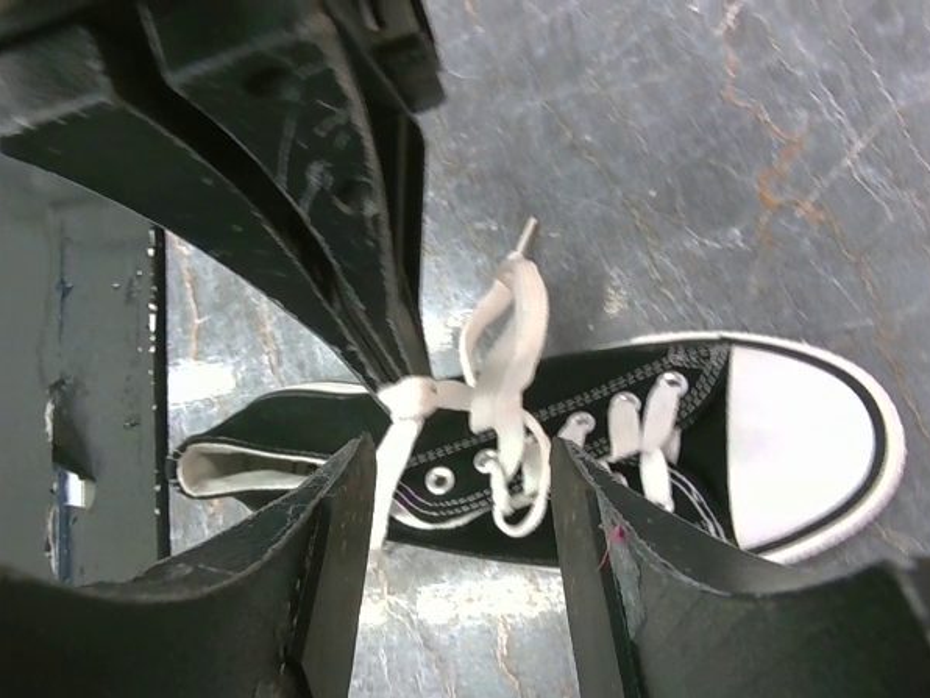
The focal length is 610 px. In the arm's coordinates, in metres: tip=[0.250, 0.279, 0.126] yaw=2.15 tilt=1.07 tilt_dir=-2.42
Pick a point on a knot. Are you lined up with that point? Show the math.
Knot: at (412, 398)
Spot straight below the gripper: (503, 468)
Offset right in the picture: about -0.018 m
Offset up in the picture: about 0.018 m
Picture right, in the arm's axes = (cos(yaw), sin(yaw)) = (cos(2.15), sin(2.15)) = (-0.547, 0.837)
Picture up, in the arm's axes = (-sin(yaw), cos(yaw)) = (-0.837, -0.547)
Move = offset right * picture right + offset up * picture up = -0.018 * (-0.547, 0.837) + 0.018 * (-0.837, -0.547) = (-0.005, -0.025) m
New position = tip + move = (0.250, 0.279) + (-0.005, -0.025) = (0.245, 0.254) m
Length of the move = sqrt((-0.005)^2 + (-0.025)^2) = 0.025 m
Lined up (within 0.02 m)? 0.025 >= 0.02, so no
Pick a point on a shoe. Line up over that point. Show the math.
Shoe: at (762, 438)
Spot straight below the gripper: (503, 468)
Offset right in the picture: about 0.082 m
Offset up in the picture: about 0.010 m
Picture right, in the arm's axes = (cos(yaw), sin(yaw)) = (cos(2.15), sin(2.15)) = (-0.547, 0.837)
Picture up, in the arm's axes = (-sin(yaw), cos(yaw)) = (-0.837, -0.547)
Move = offset right * picture right + offset up * picture up = 0.082 * (-0.547, 0.837) + 0.010 * (-0.837, -0.547) = (-0.053, 0.063) m
New position = tip + move = (0.250, 0.279) + (-0.053, 0.063) = (0.197, 0.342) m
Length of the move = sqrt((-0.053)^2 + 0.063^2) = 0.082 m
Lined up to begin with (within 0.02 m)? 0.082 >= 0.02, so no
